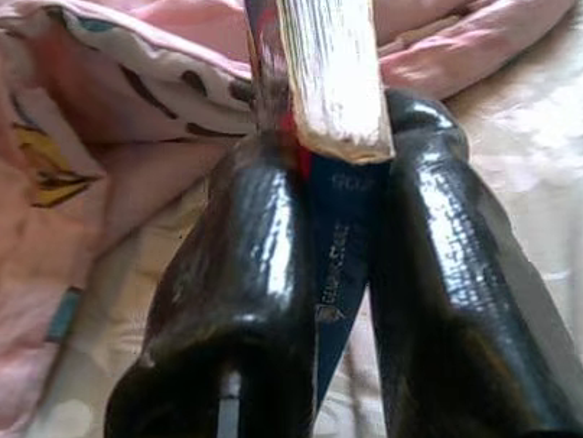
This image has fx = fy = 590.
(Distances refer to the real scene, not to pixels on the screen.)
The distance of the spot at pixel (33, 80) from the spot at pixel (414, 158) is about 0.310m.
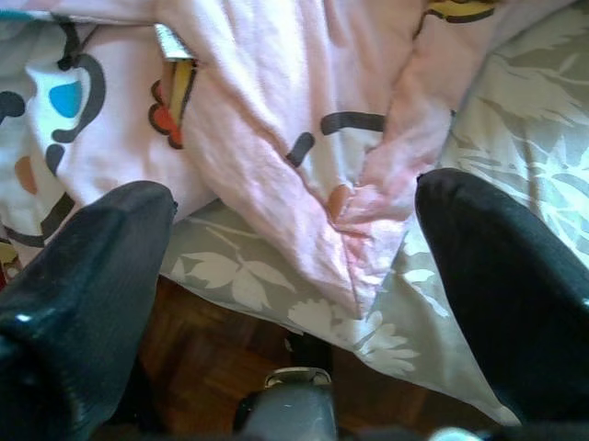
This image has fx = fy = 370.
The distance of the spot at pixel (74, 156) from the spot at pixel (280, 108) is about 0.142m.
